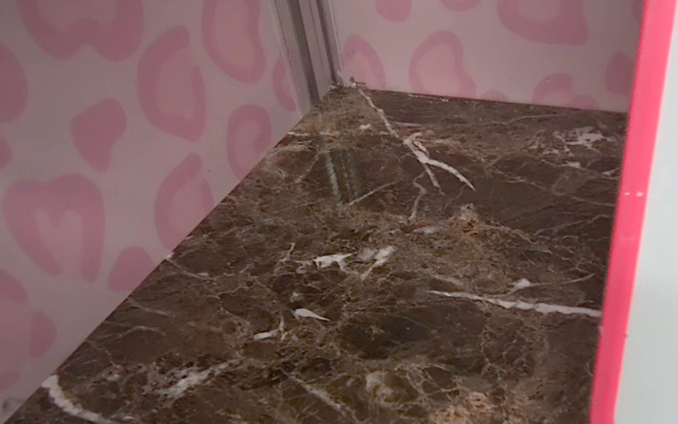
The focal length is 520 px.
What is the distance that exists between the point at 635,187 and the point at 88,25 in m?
0.317

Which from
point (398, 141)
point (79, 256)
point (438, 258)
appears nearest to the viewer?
point (438, 258)

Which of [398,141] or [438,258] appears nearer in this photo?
[438,258]

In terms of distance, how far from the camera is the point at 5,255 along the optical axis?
0.305 meters

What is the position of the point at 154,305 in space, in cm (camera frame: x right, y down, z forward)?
(-9.1, 4.8, 29.1)

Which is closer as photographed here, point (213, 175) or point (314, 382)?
point (314, 382)

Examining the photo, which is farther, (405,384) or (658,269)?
(405,384)

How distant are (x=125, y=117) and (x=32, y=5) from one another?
0.065m

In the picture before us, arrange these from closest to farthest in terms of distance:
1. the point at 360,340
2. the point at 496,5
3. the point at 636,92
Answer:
the point at 636,92
the point at 360,340
the point at 496,5

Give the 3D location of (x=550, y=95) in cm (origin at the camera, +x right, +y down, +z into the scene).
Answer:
(17.3, -8.9, 41.7)

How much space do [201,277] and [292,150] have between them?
0.412 feet

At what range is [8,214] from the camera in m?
0.307

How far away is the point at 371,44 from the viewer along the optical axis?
47.7 cm

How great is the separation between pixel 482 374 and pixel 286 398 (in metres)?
0.085

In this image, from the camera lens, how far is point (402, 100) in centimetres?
43.2

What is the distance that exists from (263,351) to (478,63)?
0.297 metres

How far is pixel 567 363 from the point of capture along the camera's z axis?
0.203 m

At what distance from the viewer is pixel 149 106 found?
37.3 centimetres

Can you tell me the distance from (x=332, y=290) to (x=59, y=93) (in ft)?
0.572

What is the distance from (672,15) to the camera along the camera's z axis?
0.304ft

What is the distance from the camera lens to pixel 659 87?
9.5 cm

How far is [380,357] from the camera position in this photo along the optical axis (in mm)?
230

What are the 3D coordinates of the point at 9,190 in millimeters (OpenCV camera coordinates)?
(-156, -5, 306)
